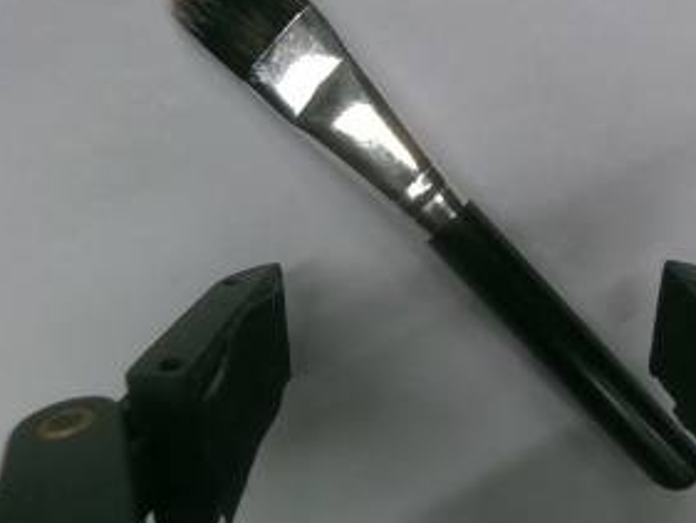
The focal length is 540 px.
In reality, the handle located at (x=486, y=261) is 1.1 cm wide.
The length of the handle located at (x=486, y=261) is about 6.8 cm.
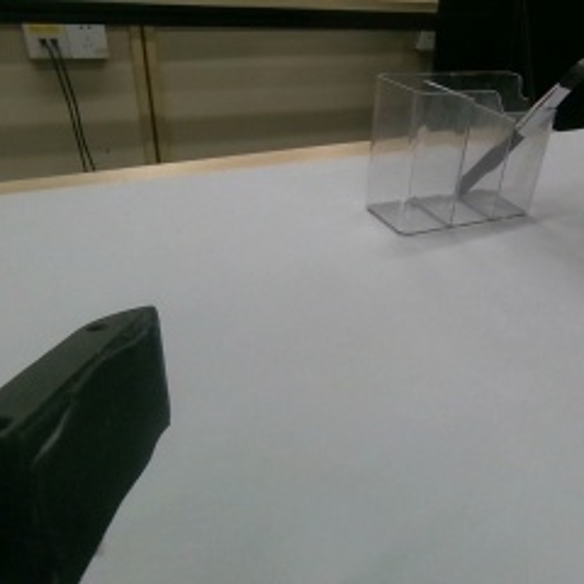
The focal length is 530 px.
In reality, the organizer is 13.2 cm wide.
